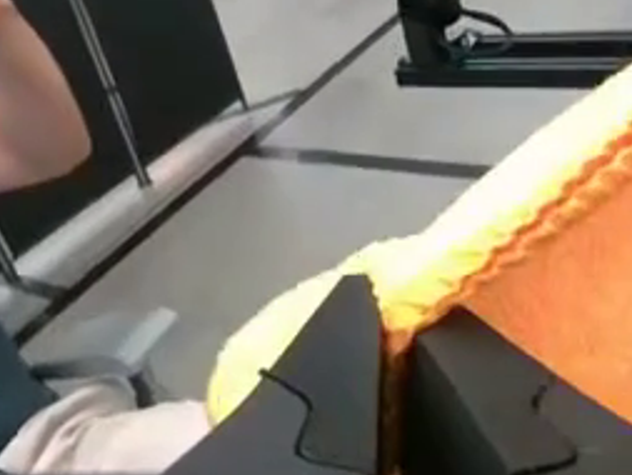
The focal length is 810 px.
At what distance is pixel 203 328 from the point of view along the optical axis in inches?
75.95

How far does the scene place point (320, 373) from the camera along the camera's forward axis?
0.08 m

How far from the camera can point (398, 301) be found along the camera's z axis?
3.70 inches

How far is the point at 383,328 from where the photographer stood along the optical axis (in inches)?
3.55

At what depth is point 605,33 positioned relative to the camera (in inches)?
26.97

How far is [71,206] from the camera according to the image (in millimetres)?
2492

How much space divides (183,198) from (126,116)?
339 mm

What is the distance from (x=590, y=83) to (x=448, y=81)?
0.13 meters

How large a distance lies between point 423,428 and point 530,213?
2.9cm

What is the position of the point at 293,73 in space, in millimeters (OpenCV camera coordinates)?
(-87, -627, 3059)

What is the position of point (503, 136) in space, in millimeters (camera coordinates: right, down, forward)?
(524, -286, 2265)

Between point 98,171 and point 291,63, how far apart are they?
0.97m

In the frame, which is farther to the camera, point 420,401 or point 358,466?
point 420,401

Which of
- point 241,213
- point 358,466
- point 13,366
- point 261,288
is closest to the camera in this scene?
point 358,466

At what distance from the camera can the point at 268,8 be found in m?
3.74

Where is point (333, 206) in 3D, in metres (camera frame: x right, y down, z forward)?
(0.047, -0.088, 2.210)

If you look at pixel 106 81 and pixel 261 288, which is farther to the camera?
pixel 106 81

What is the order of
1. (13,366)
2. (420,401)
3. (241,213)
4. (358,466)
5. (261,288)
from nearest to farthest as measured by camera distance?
(358,466) < (420,401) < (13,366) < (261,288) < (241,213)

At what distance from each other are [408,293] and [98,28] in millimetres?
2533

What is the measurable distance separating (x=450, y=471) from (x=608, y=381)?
0.05 metres

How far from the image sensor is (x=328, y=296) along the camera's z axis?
0.10 m

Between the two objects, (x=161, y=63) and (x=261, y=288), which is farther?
(x=161, y=63)

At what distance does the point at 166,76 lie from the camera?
2.67 m
